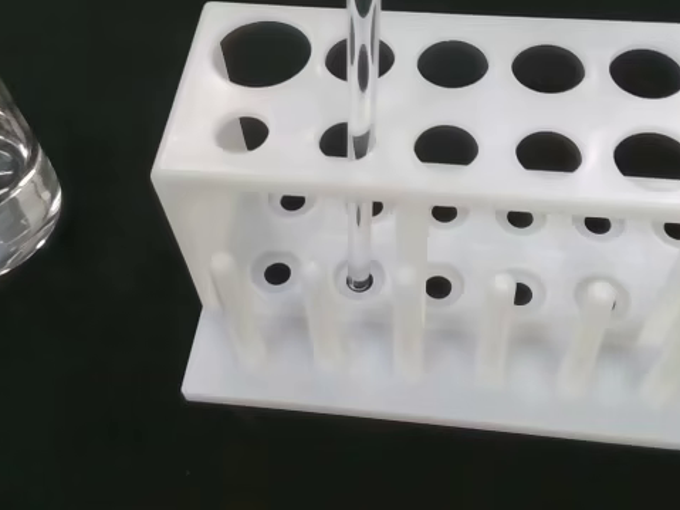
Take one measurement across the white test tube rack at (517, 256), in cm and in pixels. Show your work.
Physical size ≈ 13.2 cm
Edge pixels: (473, 426), (507, 17)
Size in pixels = √((507 - 473)² + (426 - 17)²) = 410 px
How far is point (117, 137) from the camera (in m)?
0.364
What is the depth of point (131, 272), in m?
0.325
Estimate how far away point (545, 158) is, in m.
0.341
